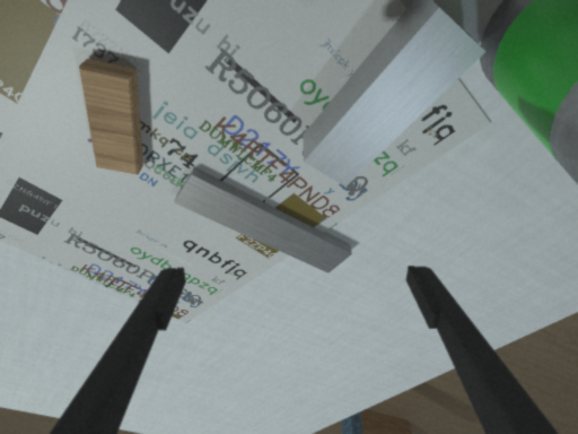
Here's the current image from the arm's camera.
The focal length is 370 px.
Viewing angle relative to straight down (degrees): 44
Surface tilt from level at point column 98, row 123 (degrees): 0
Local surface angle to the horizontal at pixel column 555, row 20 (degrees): 90
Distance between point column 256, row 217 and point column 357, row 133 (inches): 3.1
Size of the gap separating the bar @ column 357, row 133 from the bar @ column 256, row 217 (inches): 1.9
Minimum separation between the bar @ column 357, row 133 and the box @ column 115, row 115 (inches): 2.9
